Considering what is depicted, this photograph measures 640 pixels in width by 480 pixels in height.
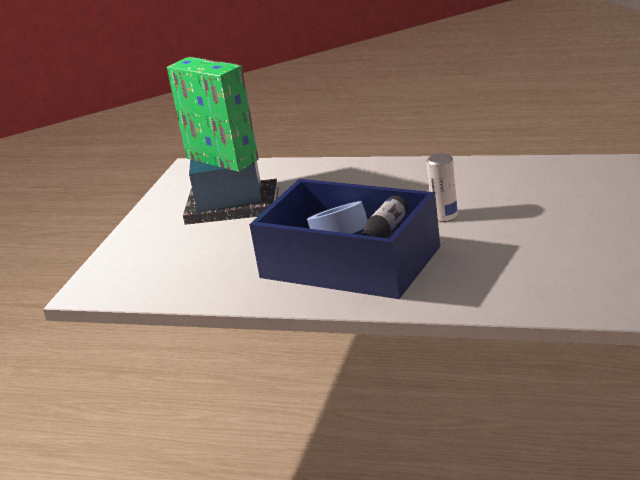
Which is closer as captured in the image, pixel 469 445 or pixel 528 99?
pixel 469 445

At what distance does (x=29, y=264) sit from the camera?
3.937 m

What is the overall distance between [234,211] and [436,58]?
3.137 meters

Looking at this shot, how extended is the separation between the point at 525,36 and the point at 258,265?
363.2 cm

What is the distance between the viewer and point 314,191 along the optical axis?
218.1 centimetres

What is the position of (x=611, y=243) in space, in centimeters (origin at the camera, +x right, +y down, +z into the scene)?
(55.1, 0.7, 203.5)

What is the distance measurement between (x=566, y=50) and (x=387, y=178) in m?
2.980

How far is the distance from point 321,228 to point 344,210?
5.7 centimetres

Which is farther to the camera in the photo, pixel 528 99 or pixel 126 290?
pixel 528 99

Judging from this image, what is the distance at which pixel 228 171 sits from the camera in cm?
230.8

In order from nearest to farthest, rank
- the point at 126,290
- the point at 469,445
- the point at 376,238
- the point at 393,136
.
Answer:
the point at 376,238 < the point at 126,290 < the point at 469,445 < the point at 393,136

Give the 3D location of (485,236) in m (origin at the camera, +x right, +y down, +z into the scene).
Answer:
(0.327, -0.007, 2.125)

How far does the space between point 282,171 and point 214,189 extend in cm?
25.5

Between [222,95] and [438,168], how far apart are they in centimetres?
46.5

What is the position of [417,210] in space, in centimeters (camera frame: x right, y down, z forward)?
(18.1, -5.5, 200.2)

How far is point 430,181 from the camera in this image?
2.169 metres

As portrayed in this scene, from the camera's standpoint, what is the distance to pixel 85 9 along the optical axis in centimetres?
504.5

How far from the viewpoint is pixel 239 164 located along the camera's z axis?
227.6cm

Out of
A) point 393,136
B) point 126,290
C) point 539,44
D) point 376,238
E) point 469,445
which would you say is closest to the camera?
point 376,238

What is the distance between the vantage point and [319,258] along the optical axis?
200.7 centimetres

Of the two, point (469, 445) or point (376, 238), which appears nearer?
point (376, 238)

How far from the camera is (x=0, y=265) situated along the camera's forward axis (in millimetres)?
3962

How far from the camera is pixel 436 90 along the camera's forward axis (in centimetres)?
489.3
